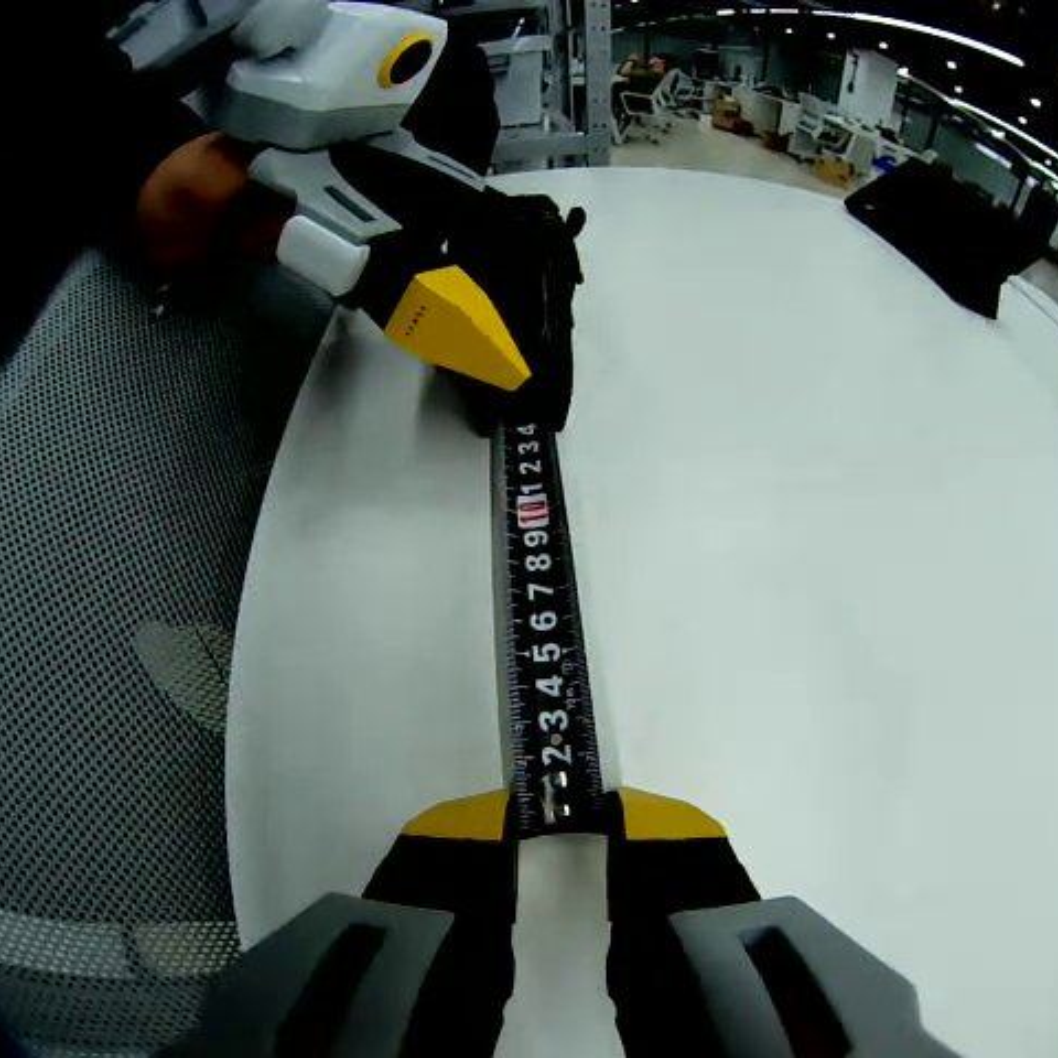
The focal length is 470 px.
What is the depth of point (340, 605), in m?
0.155
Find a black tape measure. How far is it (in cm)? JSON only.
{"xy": [556, 781], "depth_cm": 10.8}
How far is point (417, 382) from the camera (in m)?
0.205
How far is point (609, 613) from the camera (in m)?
0.152
